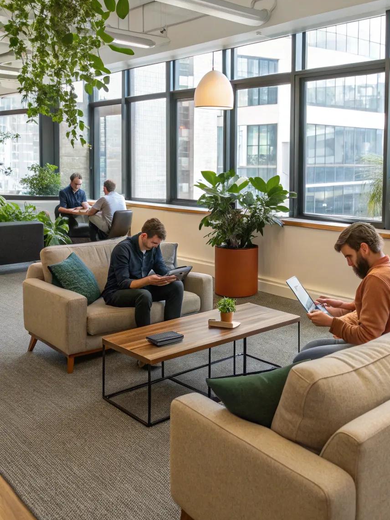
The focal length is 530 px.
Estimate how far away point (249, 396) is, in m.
1.775
